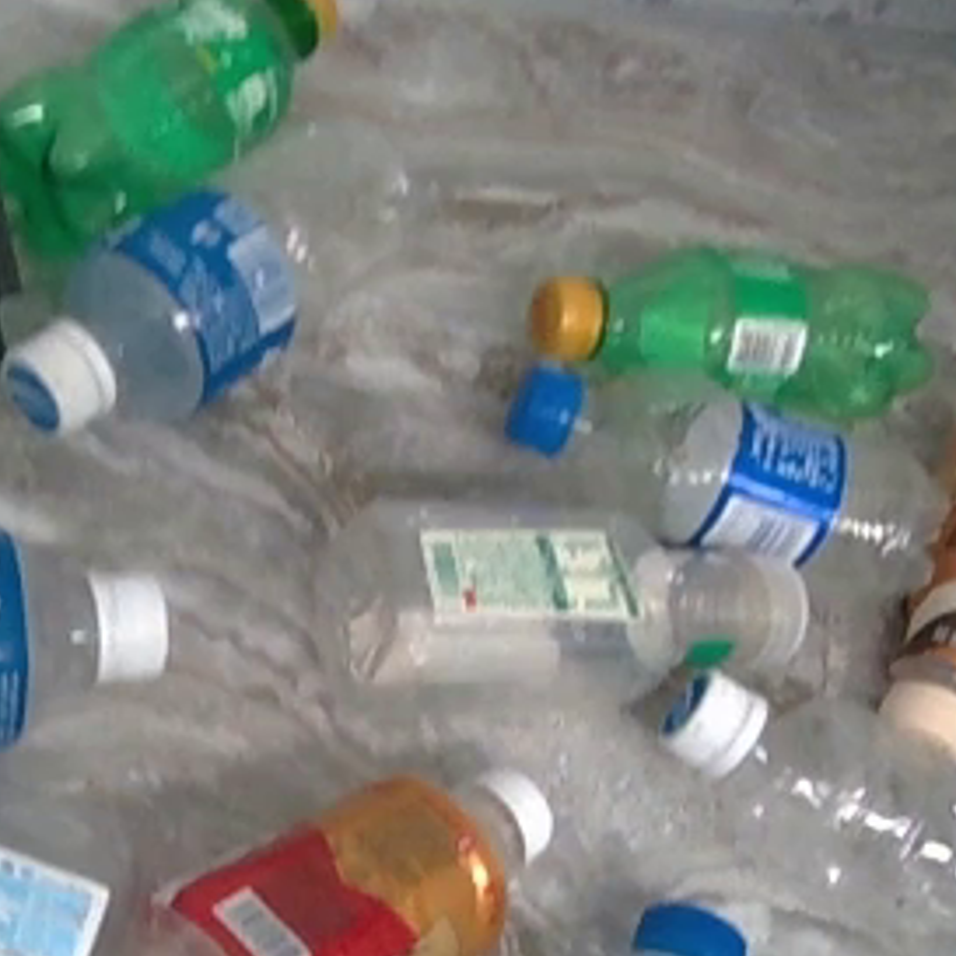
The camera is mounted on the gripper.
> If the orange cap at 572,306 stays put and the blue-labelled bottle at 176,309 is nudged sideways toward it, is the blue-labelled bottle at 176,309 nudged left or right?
right
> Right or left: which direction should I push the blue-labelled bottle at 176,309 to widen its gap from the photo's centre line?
left
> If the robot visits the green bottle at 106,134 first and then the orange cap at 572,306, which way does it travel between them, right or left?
right
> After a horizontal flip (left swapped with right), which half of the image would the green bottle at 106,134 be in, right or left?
right
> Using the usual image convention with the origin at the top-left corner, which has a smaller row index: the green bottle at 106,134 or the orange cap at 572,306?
the green bottle
